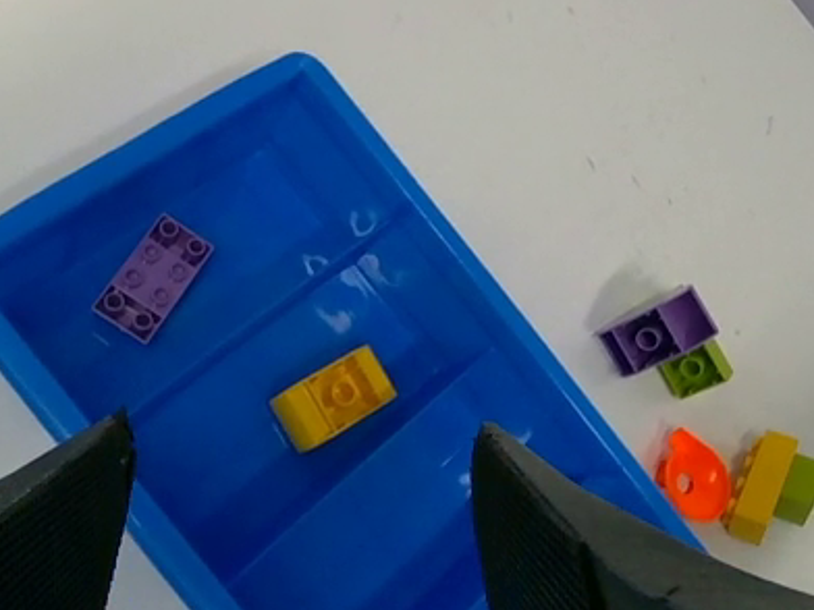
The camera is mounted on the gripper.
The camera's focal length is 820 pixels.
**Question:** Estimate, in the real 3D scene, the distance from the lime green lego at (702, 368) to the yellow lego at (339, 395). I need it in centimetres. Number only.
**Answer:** 23.7

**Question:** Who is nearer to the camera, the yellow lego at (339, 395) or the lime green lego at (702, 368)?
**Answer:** yellow lego

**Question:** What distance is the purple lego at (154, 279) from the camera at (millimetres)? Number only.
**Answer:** 400

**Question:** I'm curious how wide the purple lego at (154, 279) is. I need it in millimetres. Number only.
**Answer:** 31

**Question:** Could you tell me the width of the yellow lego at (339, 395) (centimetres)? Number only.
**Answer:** 3.2

